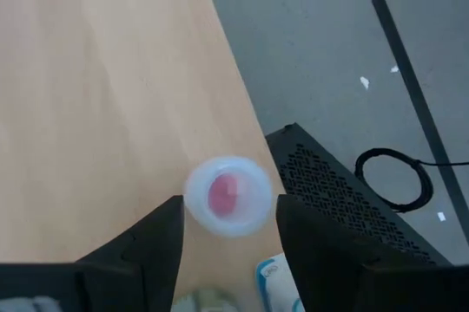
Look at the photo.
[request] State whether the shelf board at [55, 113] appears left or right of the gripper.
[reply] left
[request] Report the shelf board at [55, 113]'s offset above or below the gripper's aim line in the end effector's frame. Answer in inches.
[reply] up 0.9 in
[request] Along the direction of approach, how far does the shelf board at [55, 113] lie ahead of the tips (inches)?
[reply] 2.5 in
